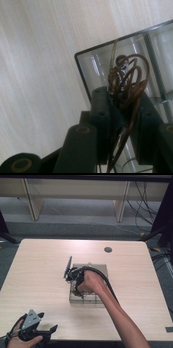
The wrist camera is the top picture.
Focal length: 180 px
Operator: What depth would a depth sensor at the camera report for pixel column 72, row 147?
Robot: 61 mm
Operator: Could you estimate how far pixel column 51, row 49 is from the camera?
Robot: 184 mm
Operator: How far back from the lens is pixel column 43, row 88?
Robot: 193 mm
Operator: Can you tell me whether pixel column 124, row 129 or pixel column 51, row 89 is closer to the camera?
Robot: pixel column 124, row 129
Operator: Distance, pixel column 43, row 88 to pixel column 7, row 33?
Robot: 66 mm
Operator: Pixel column 9, row 146 is how far from the camera?
Robot: 210 mm
Operator: What's the camera depth reading for pixel column 7, row 33?
Robot: 188 mm
